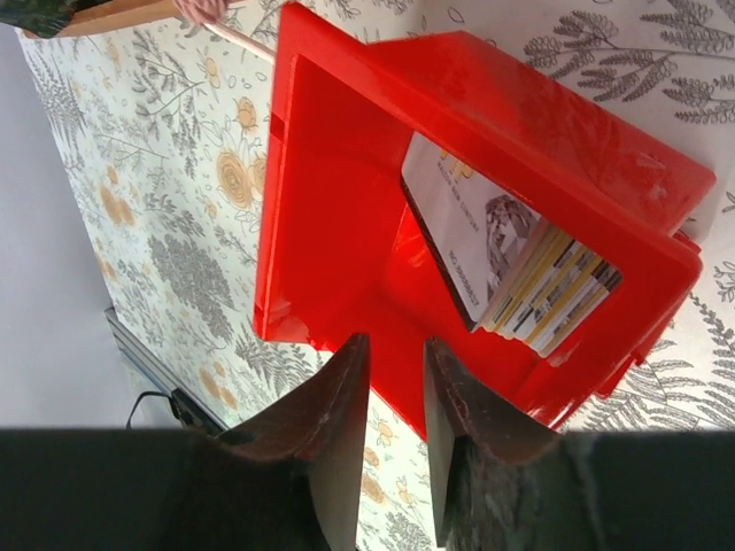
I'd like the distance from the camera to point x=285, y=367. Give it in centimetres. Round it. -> Looks like 41 cm.
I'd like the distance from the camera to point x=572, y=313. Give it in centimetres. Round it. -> Looks like 14 cm.
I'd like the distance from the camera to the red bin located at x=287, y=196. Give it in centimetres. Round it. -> Looks like 17 cm.
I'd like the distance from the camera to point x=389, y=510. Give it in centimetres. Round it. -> Looks like 38 cm.
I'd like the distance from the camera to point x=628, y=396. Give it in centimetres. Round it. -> Looks like 19 cm.
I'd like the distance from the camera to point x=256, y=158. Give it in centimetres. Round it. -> Looks like 31 cm.
